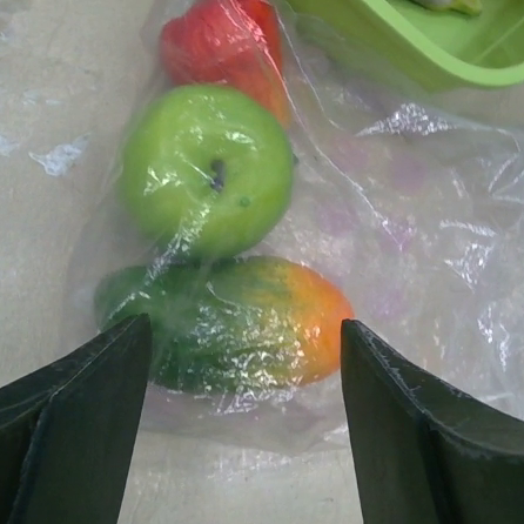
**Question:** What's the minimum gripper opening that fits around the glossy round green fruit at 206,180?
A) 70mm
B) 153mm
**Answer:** A) 70mm

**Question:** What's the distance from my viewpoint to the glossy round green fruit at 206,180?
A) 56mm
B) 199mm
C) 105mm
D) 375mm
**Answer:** B) 199mm

